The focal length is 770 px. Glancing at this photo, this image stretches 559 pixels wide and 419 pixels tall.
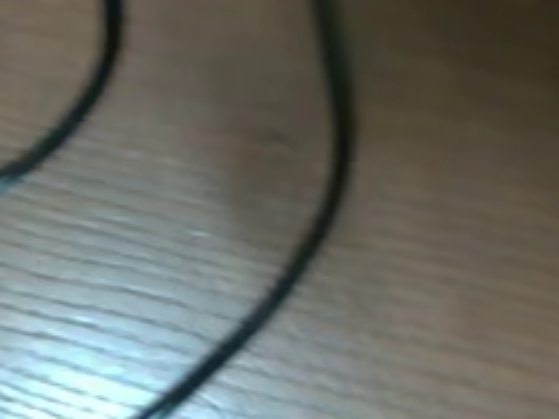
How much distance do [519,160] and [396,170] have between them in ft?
0.085

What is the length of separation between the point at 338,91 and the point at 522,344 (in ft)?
0.228

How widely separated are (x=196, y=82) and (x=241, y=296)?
5.1 centimetres

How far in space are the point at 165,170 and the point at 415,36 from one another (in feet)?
0.204

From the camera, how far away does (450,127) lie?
177 millimetres

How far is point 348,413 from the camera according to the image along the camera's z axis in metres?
0.182

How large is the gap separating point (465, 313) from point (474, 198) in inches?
1.01

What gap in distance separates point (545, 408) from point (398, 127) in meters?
0.071

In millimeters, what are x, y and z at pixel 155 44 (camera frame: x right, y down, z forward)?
(-29, -38, 180)

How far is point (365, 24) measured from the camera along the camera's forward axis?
0.177 m

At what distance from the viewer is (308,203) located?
18.0 centimetres

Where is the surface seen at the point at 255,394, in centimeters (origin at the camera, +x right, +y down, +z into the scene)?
(-0.6, 4.4, 18.3)

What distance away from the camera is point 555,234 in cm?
17.7

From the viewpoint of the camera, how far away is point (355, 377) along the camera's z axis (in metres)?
0.181

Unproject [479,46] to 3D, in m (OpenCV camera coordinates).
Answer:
(0.042, -0.034, 0.176)

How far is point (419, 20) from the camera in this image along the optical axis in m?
0.176

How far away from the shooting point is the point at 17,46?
0.182 m

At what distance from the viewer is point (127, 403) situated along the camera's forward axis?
7.28 inches
